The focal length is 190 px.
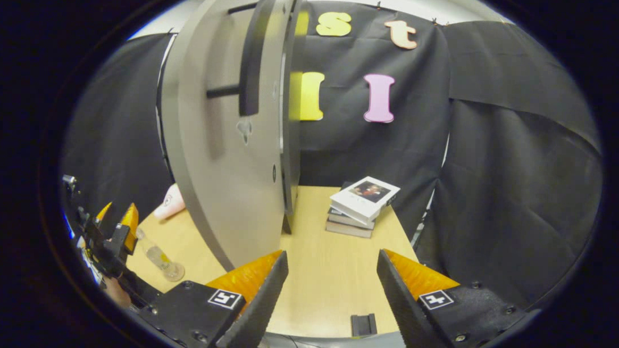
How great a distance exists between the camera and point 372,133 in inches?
32.43

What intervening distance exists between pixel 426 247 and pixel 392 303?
118.1 centimetres

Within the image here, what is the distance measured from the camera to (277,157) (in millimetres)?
406

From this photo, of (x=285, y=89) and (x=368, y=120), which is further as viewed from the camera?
(x=368, y=120)

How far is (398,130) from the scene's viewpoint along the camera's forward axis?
79.7cm

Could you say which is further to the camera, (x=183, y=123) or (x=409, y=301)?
(x=183, y=123)

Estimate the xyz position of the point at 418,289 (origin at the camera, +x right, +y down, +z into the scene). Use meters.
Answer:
(0.062, 0.077, 0.070)

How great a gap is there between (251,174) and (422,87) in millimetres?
922

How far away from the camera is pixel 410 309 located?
0.057 meters

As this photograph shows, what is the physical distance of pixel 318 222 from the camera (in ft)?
2.028

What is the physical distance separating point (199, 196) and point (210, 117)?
0.066 metres

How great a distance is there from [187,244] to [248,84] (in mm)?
639

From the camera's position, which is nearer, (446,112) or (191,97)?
(191,97)

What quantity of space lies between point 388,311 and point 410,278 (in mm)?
367

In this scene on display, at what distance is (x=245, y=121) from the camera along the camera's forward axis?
19.6 centimetres

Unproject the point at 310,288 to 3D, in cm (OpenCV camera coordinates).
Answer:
(-0.7, 32.4, 37.3)

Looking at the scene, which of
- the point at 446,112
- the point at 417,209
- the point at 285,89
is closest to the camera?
the point at 285,89

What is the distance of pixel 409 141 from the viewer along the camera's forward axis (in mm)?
807

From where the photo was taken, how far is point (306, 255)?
1.578 ft

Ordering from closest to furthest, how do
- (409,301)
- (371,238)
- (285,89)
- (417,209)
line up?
(409,301), (285,89), (371,238), (417,209)

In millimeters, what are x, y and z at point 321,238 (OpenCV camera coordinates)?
(36, 233, 548)

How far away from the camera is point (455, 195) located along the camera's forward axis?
718 millimetres

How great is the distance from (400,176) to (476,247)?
0.626m
